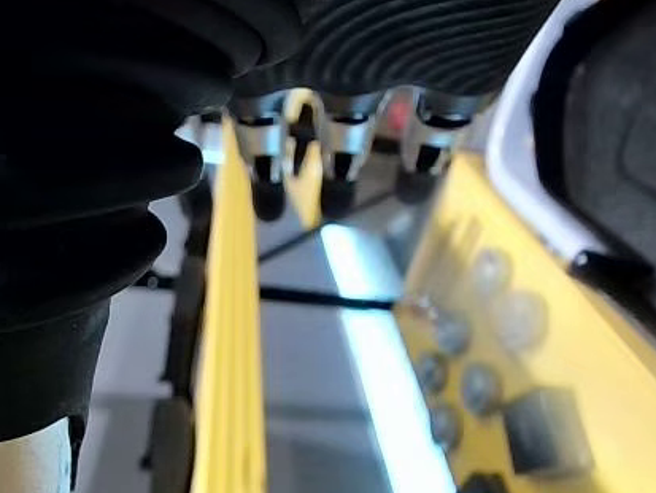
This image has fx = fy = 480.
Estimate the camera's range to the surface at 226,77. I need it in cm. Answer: Around 6.1cm.
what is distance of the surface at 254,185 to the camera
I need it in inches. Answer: Around 5.9in.
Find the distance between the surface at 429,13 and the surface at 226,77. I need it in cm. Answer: Around 3.3cm.
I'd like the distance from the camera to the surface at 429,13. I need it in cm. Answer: Around 7.5cm.
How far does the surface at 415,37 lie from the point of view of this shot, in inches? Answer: Around 3.1in.
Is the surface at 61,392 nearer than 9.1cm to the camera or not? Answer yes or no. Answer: Yes.
